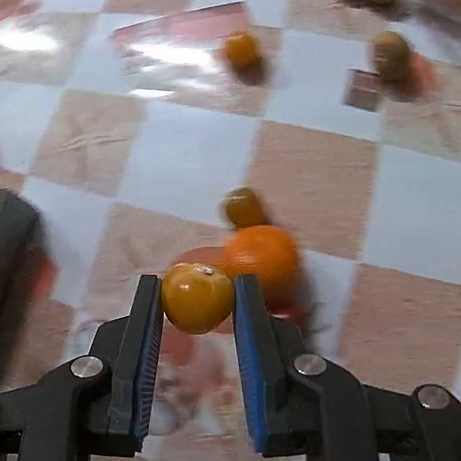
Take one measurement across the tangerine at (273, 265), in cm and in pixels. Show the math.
Actual size: about 3.6 cm
Edges: (235, 231), (297, 287)
Size in pixels = sqrt((297 - 235)^2 + (287 - 231)^2) = 84 px
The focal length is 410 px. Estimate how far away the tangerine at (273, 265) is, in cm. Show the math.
Distance = focal length * actual size / size in pixels = 410 * 3.6 / 84 = 17.6 cm
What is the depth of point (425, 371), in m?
0.160
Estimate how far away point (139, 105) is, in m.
0.242
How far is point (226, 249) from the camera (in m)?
0.177
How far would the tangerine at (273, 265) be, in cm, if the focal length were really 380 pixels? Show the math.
Distance = focal length * actual size / size in pixels = 380 * 3.6 / 84 = 16.3 cm
